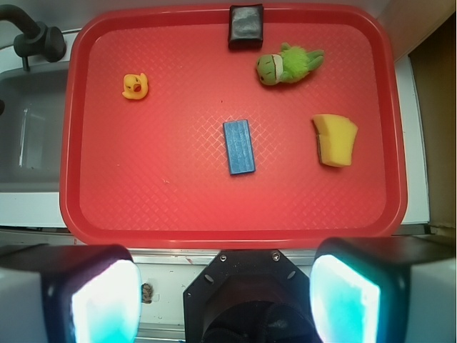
(1) Reading the scene right to left like a line of text, which comes first, the yellow sponge or the blue block located at (239,146)?
Solution: The yellow sponge
(2) Which way in the image should the yellow sponge be dragged so it ends up nearer the blue block located at (239,146), left or right?
Solution: Left
(3) Claim one: the red tray located at (214,232) is longer than the yellow sponge. Claim two: the red tray located at (214,232) is shorter than the yellow sponge. Which one can be rejected, claim one or claim two?
Solution: Claim two
(4) When grasped by the same hand, would the red tray located at (214,232) stick out further from the fingers than the yellow sponge?
Solution: Yes
